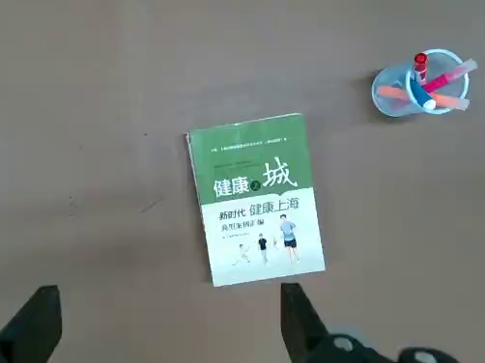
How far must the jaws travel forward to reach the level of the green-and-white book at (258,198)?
about 40.4 cm
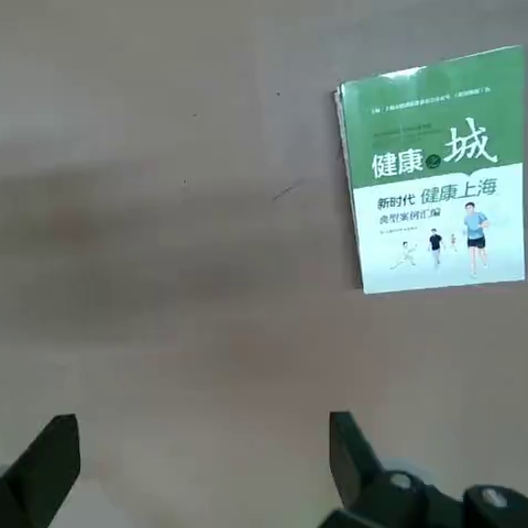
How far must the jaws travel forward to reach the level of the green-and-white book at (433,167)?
about 31.6 cm
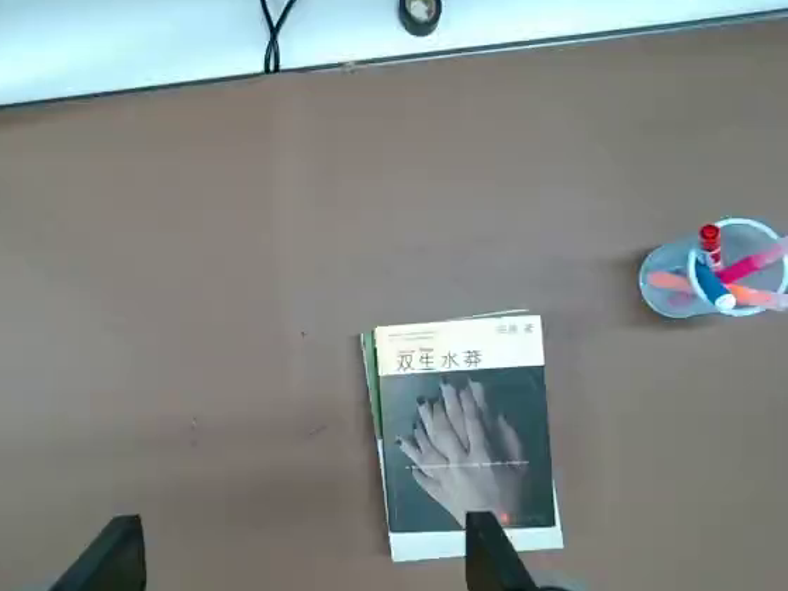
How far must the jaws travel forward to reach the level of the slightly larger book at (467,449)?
about 38.0 cm
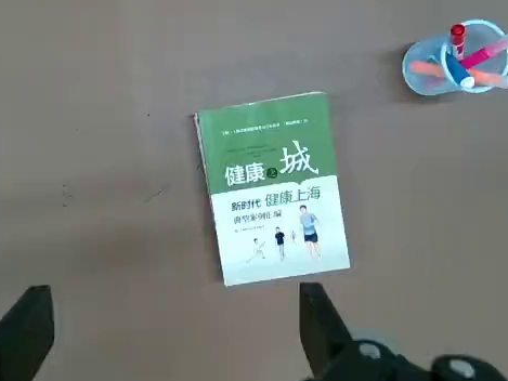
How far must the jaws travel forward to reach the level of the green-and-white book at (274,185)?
about 40.4 cm
